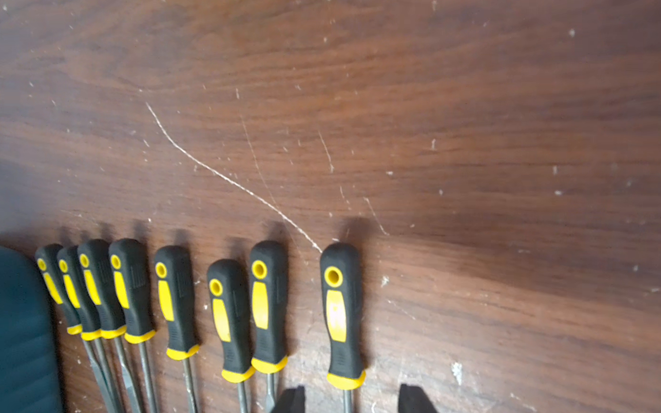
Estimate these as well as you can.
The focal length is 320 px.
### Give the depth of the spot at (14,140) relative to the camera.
around 24.9 centimetres

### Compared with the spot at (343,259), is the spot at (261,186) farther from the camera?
yes

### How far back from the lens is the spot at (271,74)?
around 15.6 centimetres

